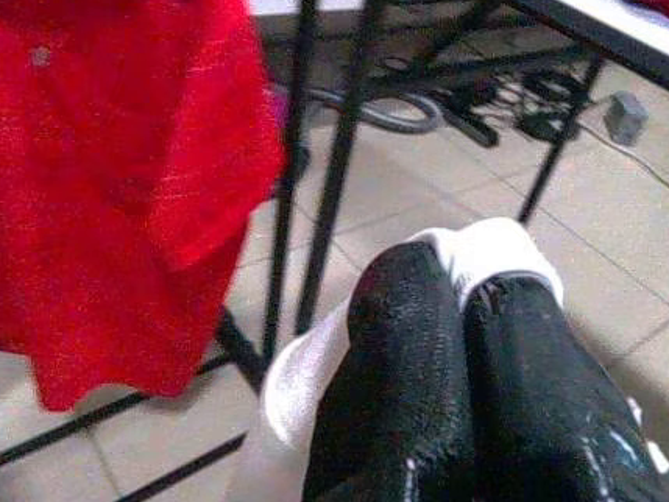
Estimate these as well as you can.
[request] Tell me the distance from the viewpoint to the white cloth located at <485, 251>.
A: 34.5 inches
B: 7.3 inches
C: 3.4 inches
D: 15.9 inches
[reply] C
[request] Order point <155, 237> and point <526, 388> by distance to the camera: which is closest?
A: point <155, 237>
B: point <526, 388>
[reply] B
[request] What distance separates point <203, 190> from the camera?
A: 10.8 inches
B: 18.7 inches
[reply] B
[request] Say the depth of point <354, 374>.
A: 2.7 inches
B: 1.3 inches
[reply] A
[request] Is point <156, 443> less than 46 inches out from the lens?
A: Yes
B: No
[reply] A
[request] checking depth order, point <80, 74> or point <409, 286> nearer the camera?
A: point <409, 286>
B: point <80, 74>
[reply] A
